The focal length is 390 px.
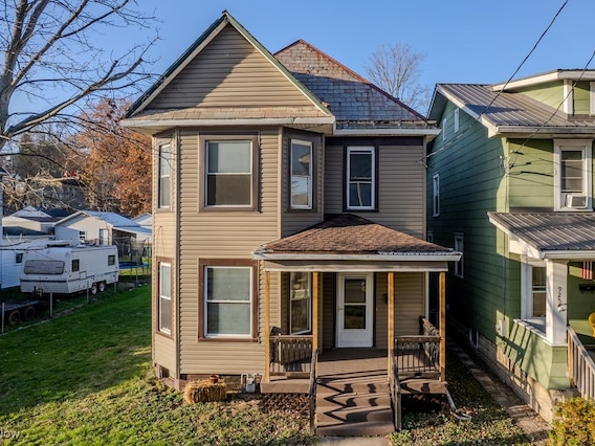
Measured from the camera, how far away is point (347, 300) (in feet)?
32.7

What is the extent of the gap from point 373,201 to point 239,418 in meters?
5.96

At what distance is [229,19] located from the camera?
891cm

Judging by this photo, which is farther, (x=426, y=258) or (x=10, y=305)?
(x=10, y=305)

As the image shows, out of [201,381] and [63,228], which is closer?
[201,381]

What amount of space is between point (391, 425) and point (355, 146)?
6.47m

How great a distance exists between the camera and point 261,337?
8797 millimetres

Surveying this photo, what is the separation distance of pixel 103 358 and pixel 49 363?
1304mm

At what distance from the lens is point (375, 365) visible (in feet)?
28.5

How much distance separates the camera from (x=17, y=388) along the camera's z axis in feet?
29.5

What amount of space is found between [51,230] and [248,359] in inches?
1235

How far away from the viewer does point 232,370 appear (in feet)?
29.0

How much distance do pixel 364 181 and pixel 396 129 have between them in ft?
5.04

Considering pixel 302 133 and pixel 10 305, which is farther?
pixel 10 305

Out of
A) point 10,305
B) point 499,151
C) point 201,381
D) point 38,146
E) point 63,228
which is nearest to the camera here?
point 38,146

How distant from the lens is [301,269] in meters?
7.92

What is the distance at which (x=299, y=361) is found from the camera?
881cm

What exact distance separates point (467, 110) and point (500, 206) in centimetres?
290

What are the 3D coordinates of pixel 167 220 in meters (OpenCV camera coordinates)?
(-3.11, -0.06, 9.33)

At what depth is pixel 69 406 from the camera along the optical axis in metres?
8.08

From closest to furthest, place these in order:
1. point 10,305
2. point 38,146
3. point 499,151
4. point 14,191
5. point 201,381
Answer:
1. point 14,191
2. point 38,146
3. point 201,381
4. point 499,151
5. point 10,305

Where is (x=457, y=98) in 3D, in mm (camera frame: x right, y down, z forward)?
(4798, -3730, 11774)

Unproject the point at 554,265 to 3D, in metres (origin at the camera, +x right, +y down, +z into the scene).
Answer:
(5.30, 0.87, 8.08)
